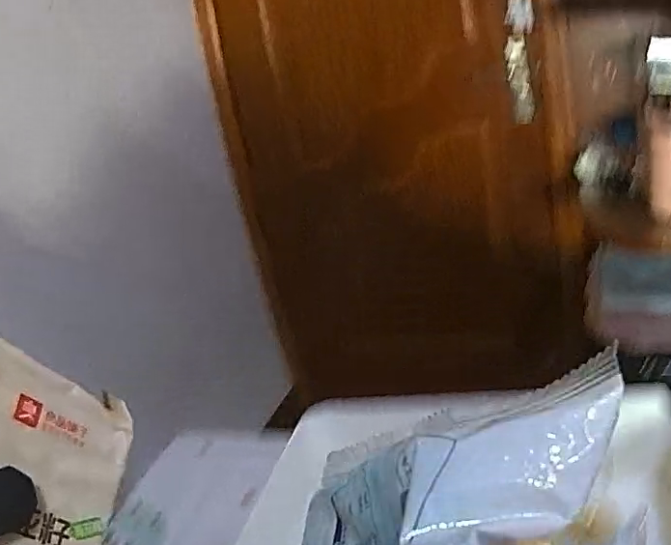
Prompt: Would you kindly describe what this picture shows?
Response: A slightly blurry, tilted indoor view shows a brown wooden door beside a pale wall, with shiny packets in a white container and a beige printed bag in the foreground.

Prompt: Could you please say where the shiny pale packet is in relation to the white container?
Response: The shiny pale packet is in the white container.

Prompt: Find the depth of point [500, 473]. In m, please. Roughly is fine. Answer in JSON.
Response: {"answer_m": 0.11}

Prompt: Which one is closer to the lens, point [204, 17] or point [190, 436], in this image? Answer in JSON.
Response: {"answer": "point [190, 436]"}

Prompt: Point [345, 461] to the pale blue-and-white snack bag @ [506, 467], how far? In m, please. Roughly is fine. Answer in JSON.
Response: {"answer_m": 0.07}

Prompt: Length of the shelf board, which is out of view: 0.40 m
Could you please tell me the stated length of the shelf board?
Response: 0.40 m

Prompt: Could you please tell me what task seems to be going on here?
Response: Possibly handling or sorting packaged snacks

Prompt: is the pale blue-and-white snack bag @ [506, 467] more distant from the lens than point [498, 22]
Answer in JSON.
Response: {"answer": false}

